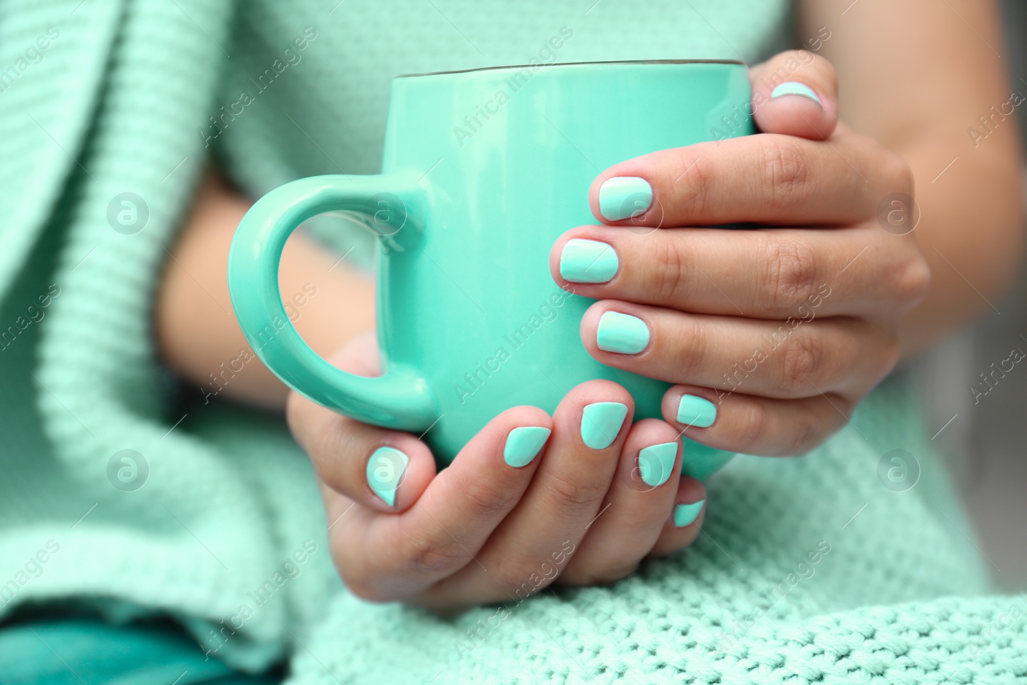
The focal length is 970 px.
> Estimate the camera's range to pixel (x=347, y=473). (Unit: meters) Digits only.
0.266
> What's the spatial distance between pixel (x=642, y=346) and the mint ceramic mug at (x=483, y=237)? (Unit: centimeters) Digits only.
4.6
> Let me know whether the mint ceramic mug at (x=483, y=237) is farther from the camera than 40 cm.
no
